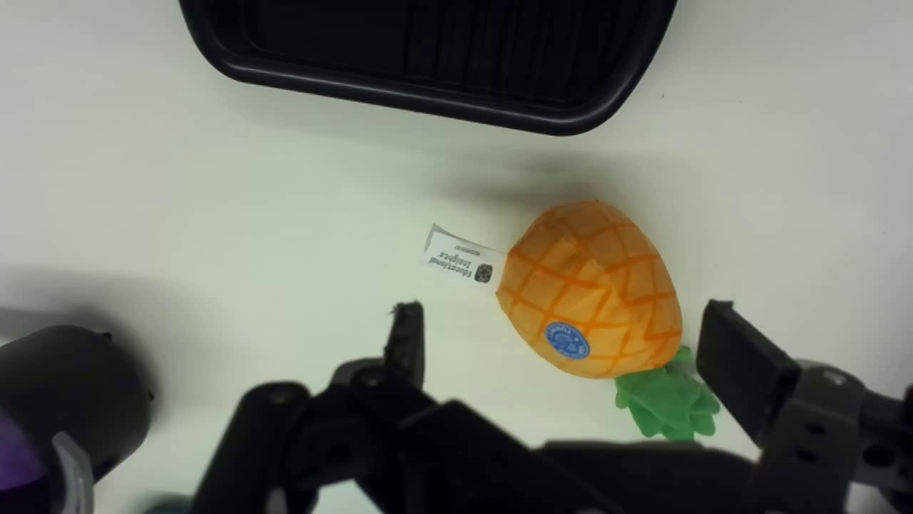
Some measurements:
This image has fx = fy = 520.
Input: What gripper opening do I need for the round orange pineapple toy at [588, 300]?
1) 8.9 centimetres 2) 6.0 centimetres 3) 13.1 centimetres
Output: 1
